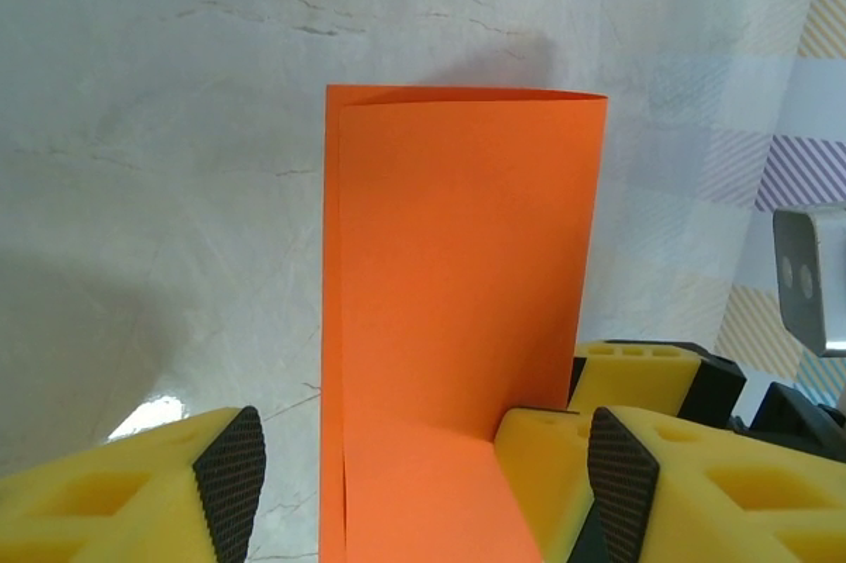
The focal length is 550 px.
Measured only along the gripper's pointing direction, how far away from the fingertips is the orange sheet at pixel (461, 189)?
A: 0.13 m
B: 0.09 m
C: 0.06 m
C

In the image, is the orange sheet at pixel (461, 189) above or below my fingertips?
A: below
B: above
B

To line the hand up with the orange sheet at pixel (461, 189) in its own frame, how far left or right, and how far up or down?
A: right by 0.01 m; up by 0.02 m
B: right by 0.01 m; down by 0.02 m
A

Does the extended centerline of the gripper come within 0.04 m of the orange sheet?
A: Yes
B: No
A

